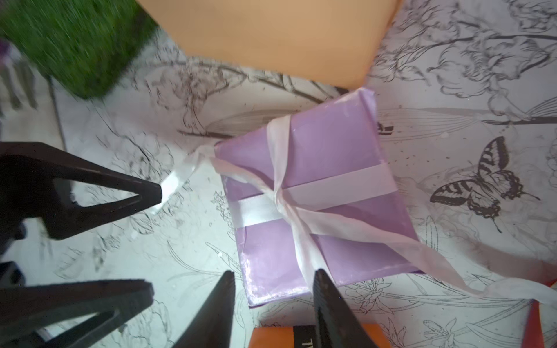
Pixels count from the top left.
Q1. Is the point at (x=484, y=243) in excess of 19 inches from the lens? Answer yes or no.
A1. No.

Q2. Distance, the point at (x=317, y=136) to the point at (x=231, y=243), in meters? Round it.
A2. 0.17 meters.

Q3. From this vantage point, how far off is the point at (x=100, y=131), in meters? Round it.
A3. 0.30 meters.

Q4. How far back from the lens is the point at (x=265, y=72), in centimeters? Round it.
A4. 26 centimeters.

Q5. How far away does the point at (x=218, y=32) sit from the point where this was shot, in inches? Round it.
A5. 8 inches.

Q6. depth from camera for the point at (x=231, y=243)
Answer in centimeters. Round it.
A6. 25 centimeters.

